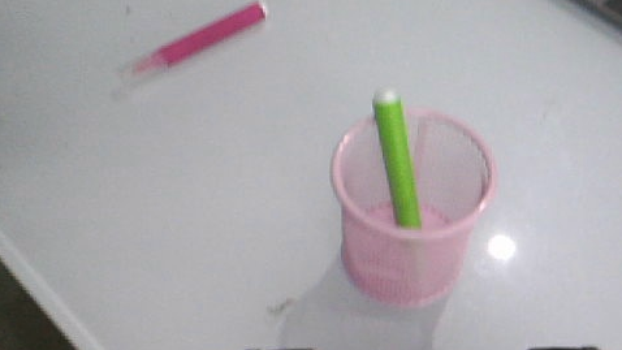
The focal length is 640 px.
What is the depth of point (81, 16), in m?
0.528
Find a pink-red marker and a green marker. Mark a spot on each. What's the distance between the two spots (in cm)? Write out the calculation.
Pink-red marker: pixel (216, 31), depth: about 51.2 cm
Green marker: pixel (387, 99), depth: about 34.5 cm
Difference in the image plane: about 16.5 cm
Depth difference = 51.2 - 34.5 = 16.7 cm
Distance = sqrt(difference in the image plane^2 + depth difference^2) = sqrt(16.5^2 + 16.7^2) = 23.5 cm
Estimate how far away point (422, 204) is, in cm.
42.7
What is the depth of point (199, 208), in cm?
43.9
